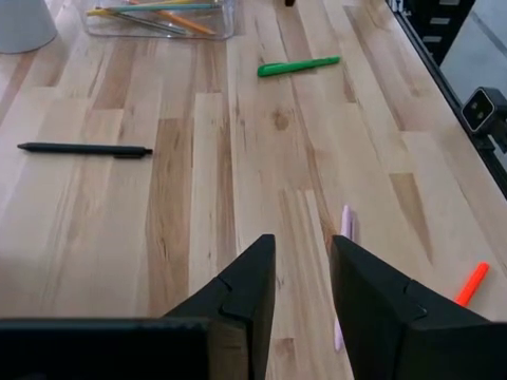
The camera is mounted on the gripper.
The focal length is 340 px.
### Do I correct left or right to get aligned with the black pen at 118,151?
Left.

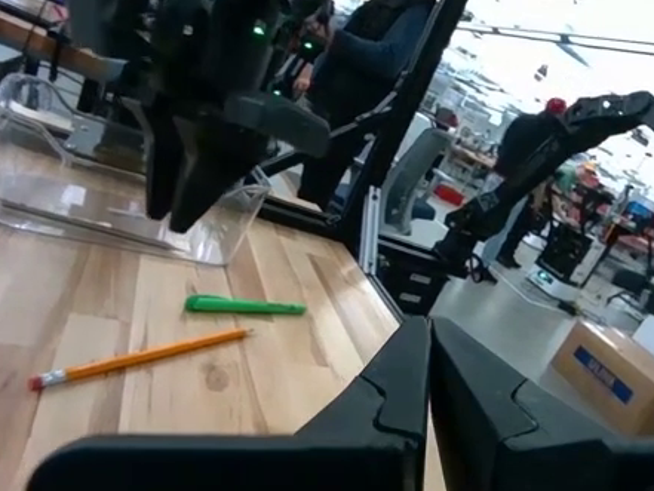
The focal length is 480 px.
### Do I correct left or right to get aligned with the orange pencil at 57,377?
Left.

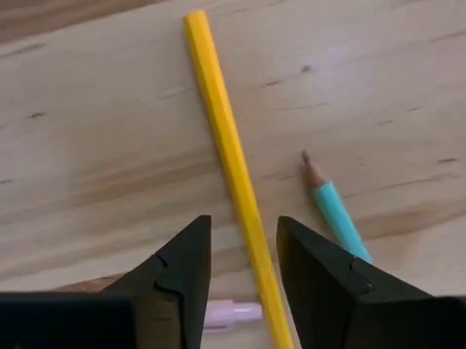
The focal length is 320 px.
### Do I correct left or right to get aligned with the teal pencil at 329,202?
Right.

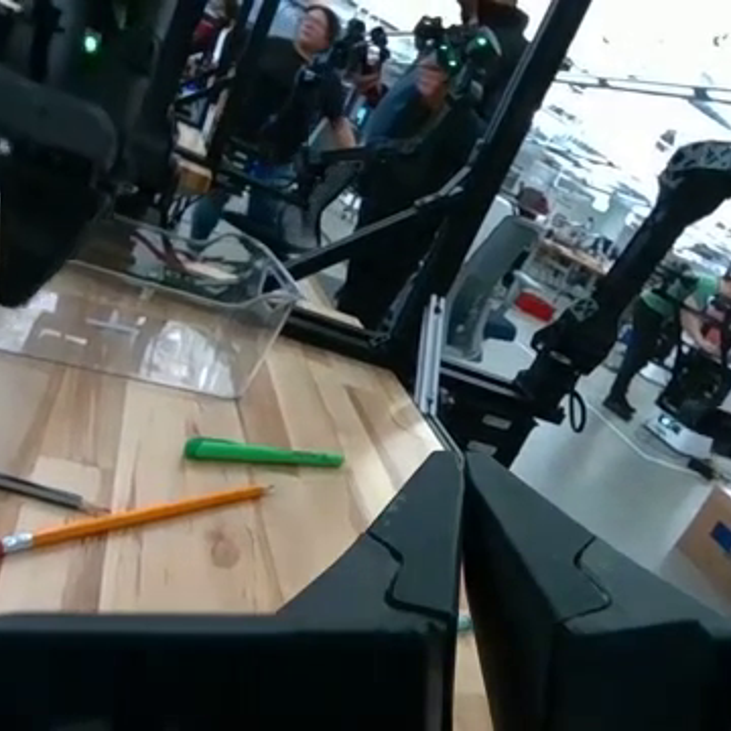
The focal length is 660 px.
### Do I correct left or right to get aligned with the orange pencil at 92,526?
Left.

